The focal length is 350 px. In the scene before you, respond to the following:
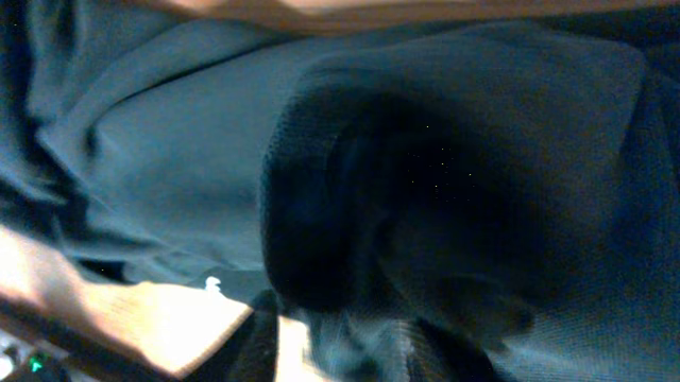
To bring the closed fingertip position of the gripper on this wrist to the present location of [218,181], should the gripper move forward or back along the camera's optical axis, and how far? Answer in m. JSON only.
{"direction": "forward", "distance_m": 0.049}

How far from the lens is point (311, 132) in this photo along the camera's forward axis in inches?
4.11

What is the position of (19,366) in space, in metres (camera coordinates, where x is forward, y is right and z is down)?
(0.336, -0.311, 0.174)

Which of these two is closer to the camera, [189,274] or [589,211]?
[589,211]

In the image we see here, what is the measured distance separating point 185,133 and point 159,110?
0.014 m

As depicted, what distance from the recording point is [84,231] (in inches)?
7.31

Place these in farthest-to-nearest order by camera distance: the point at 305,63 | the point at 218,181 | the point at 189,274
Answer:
1. the point at 189,274
2. the point at 218,181
3. the point at 305,63

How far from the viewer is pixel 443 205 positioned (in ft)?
0.320

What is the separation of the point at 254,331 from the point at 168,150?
10.4 cm

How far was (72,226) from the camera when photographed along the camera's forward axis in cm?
18.7

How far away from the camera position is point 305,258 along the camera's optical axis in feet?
0.359

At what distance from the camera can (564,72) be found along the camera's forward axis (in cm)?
9.0

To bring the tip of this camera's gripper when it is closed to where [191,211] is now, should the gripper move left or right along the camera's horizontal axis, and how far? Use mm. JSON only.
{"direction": "left", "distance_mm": 64}

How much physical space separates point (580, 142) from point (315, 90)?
74 millimetres

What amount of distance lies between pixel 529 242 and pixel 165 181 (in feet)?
0.471

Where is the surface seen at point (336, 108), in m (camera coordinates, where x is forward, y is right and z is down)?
(0.102, 0.000, -0.024)

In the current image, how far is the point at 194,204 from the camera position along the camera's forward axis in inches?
5.96

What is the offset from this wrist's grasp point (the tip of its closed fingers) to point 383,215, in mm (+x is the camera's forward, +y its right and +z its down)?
(8, 14, -27)

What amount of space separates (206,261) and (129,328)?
18.5 centimetres

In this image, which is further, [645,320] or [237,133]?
[237,133]

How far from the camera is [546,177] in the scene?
0.295 feet

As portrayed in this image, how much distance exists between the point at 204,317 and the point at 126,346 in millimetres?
127

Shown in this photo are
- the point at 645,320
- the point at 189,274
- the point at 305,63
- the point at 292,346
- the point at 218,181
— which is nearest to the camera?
the point at 645,320

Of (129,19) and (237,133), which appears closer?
(237,133)

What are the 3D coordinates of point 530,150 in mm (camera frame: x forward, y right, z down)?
(90, 51, -10)

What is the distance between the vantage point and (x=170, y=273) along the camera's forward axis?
7.72 inches

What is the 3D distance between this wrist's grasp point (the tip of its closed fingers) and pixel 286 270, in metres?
0.024
